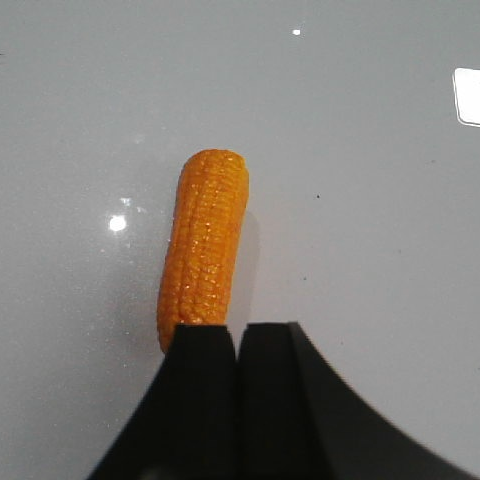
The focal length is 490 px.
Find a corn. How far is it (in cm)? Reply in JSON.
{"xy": [211, 197], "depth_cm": 28.3}
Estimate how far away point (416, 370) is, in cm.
28.1
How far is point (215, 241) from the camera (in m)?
0.271
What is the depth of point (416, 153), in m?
0.367
